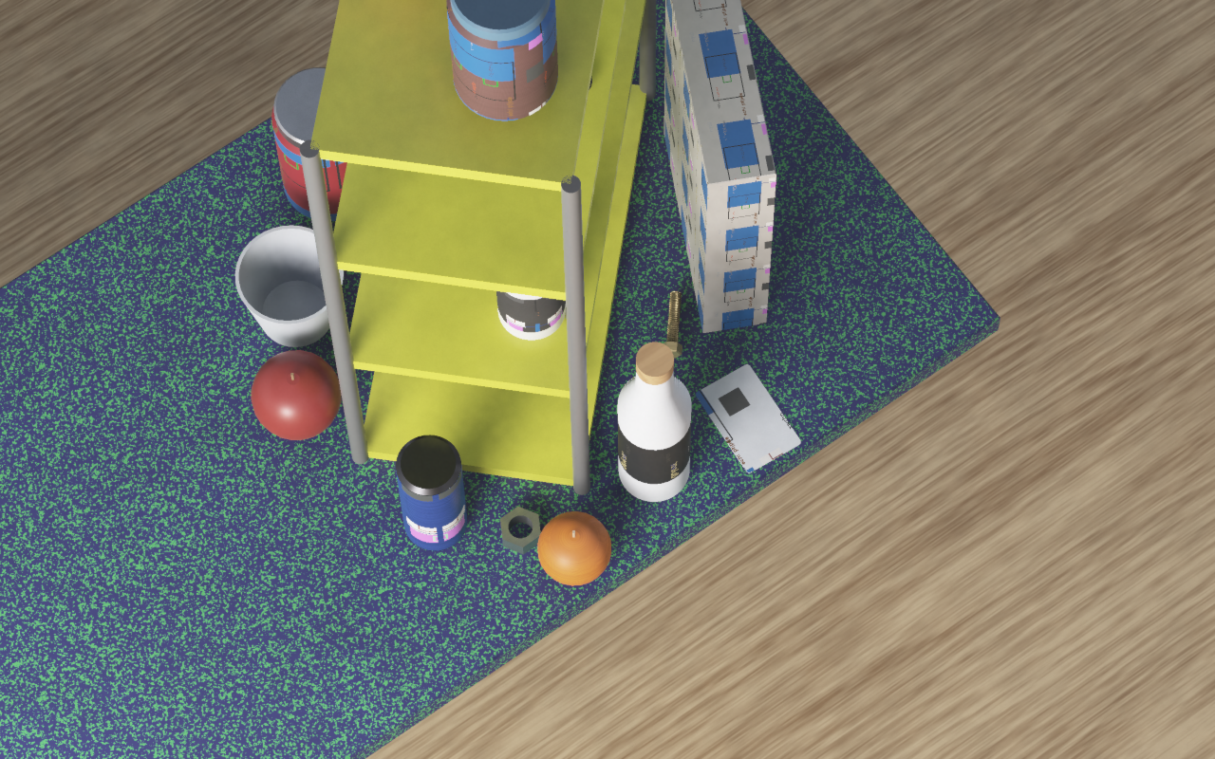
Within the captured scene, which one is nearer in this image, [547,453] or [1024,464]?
[547,453]

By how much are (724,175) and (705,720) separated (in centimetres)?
100.3

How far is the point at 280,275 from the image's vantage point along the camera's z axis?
3.54 metres

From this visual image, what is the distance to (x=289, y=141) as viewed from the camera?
346.1 centimetres

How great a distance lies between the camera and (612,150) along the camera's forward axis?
3.38m

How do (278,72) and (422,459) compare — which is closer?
(422,459)

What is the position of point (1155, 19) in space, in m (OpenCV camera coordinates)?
(0.588, -0.386, 4.450)

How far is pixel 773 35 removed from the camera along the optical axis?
4.45 metres

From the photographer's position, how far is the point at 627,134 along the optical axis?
3.60 metres

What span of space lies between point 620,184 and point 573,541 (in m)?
0.35

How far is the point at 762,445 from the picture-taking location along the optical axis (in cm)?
349.6

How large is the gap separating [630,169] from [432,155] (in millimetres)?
643

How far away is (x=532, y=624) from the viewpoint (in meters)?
3.44

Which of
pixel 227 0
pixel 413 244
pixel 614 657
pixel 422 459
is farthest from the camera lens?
pixel 227 0

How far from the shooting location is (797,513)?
4.23 metres

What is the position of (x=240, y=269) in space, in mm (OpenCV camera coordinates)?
(-308, -92, 3481)

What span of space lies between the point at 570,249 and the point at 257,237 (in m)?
0.53
